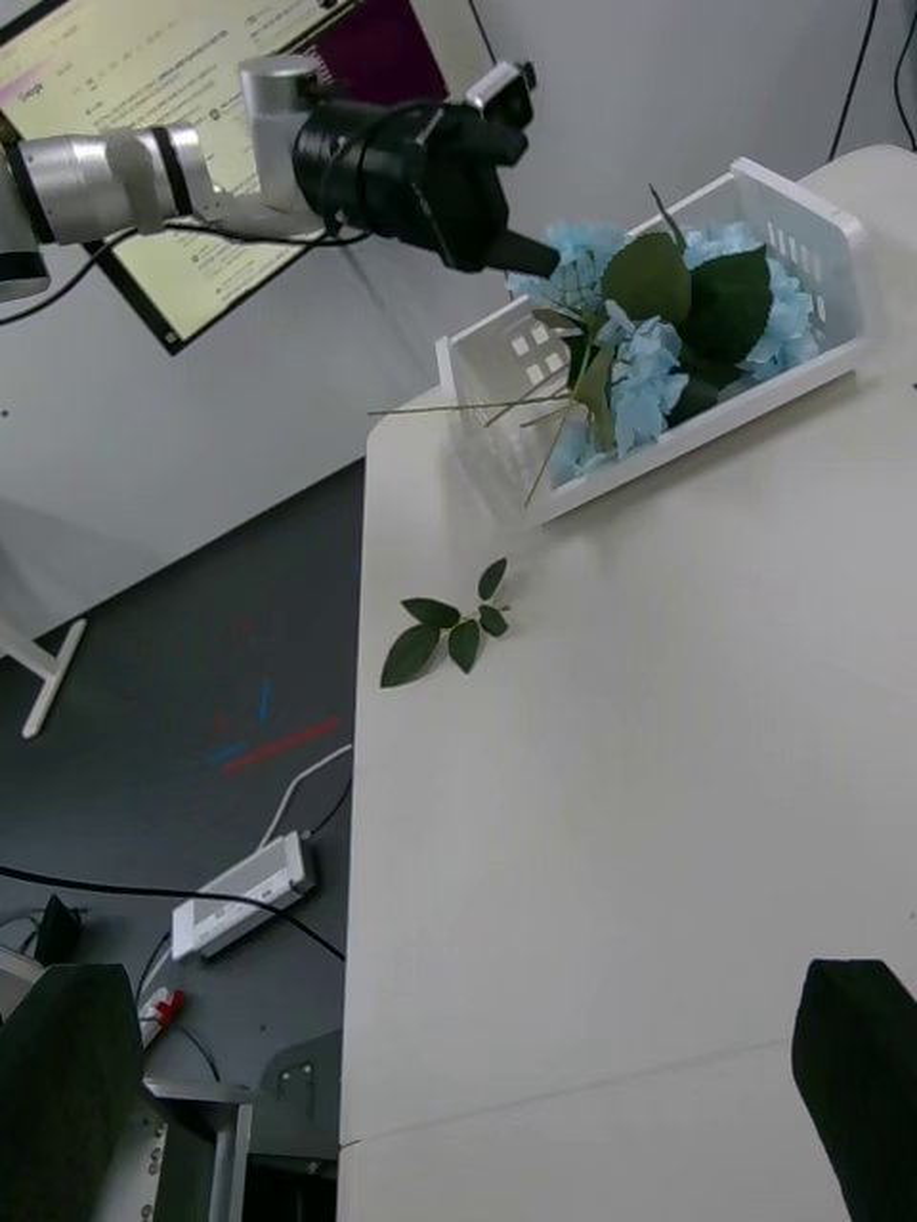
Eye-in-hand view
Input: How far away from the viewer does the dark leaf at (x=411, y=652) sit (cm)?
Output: 69.7 cm
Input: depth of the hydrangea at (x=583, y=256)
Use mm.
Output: 619 mm
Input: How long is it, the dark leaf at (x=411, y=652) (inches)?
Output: 2.5 in
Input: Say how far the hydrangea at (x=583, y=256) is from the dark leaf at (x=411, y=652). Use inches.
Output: 14.6 in
